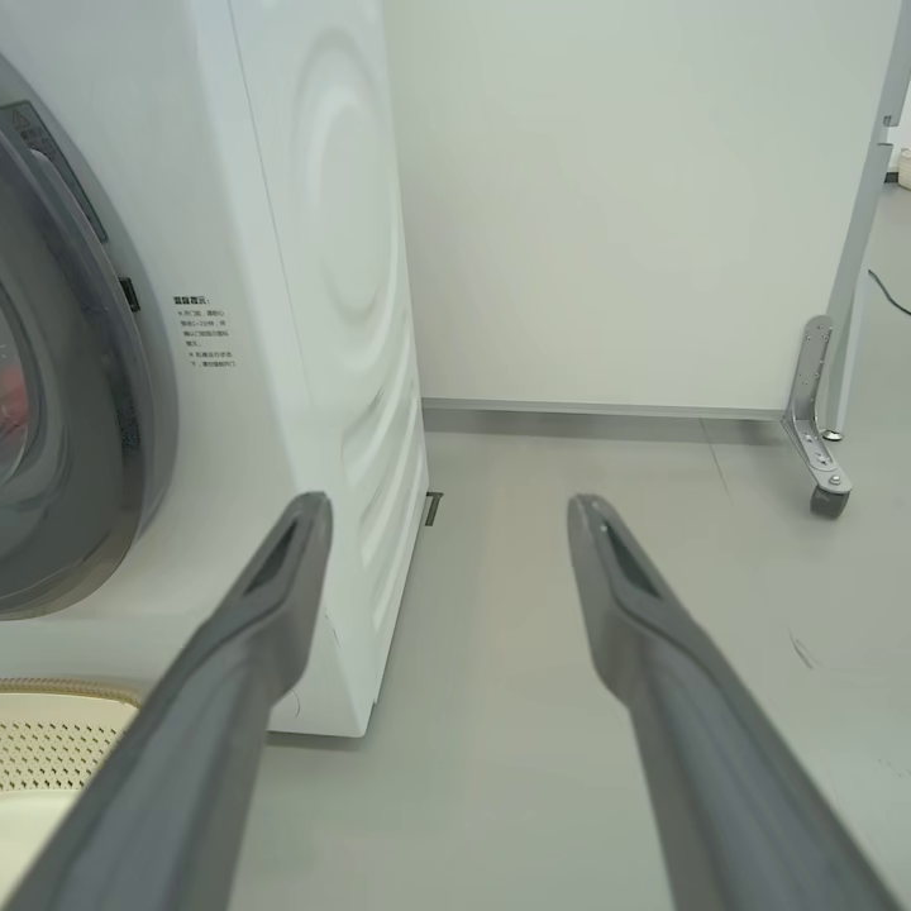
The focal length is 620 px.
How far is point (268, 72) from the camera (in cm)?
34.4
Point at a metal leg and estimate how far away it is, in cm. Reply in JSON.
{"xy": [833, 489], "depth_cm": 79.9}
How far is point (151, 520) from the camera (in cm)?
45.0
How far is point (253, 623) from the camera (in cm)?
7.8
